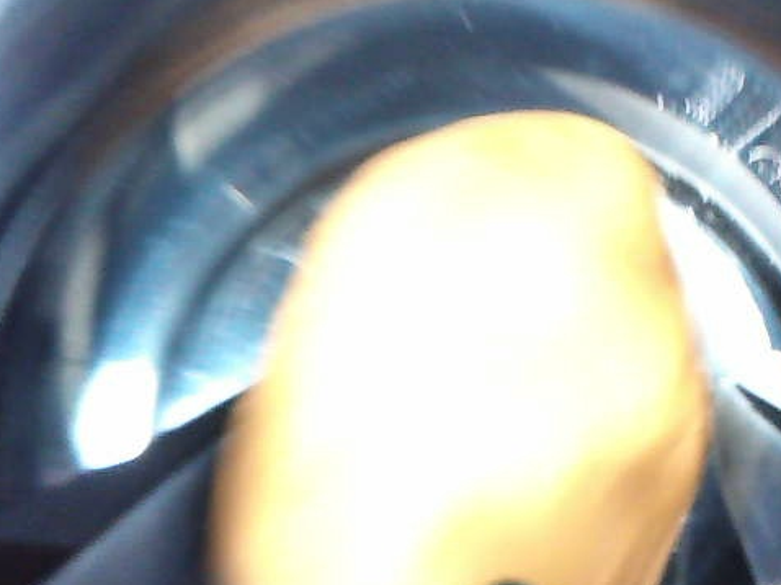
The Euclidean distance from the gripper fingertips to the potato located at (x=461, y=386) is 0.053 metres.
